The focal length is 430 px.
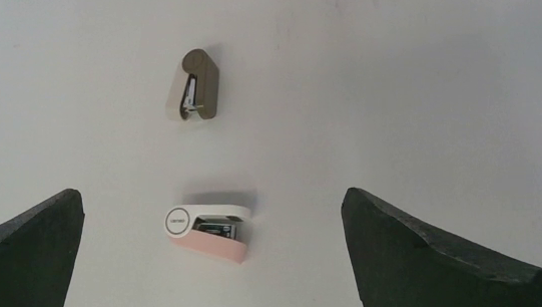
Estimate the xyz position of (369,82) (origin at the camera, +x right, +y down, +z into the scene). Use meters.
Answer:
(0.076, -0.056, 0.353)

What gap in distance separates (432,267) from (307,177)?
0.804ft

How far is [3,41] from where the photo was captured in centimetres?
53.1

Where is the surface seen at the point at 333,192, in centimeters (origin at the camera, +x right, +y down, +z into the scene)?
(4.5, 2.8, 32.7)

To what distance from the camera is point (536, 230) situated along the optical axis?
28.3cm

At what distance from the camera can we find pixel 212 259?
0.33 meters

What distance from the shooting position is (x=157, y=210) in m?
0.36

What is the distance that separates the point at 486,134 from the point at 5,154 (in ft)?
1.52

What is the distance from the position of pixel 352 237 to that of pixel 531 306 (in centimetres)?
7.8

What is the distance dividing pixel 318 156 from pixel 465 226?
0.11 m

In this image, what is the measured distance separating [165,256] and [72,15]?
0.34 m

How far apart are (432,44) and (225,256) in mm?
227

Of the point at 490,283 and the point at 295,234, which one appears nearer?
the point at 490,283

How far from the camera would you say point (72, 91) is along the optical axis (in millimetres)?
453

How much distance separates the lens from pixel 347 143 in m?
0.34

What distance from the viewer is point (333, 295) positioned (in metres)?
0.30

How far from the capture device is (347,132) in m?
0.34

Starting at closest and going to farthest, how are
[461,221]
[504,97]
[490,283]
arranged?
1. [490,283]
2. [461,221]
3. [504,97]

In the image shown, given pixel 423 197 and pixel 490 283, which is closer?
pixel 490 283

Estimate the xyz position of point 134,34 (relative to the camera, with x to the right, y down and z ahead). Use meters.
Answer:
(-0.151, -0.131, 0.458)

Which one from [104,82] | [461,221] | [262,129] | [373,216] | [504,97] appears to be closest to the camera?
[373,216]

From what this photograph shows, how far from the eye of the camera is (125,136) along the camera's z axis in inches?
16.00
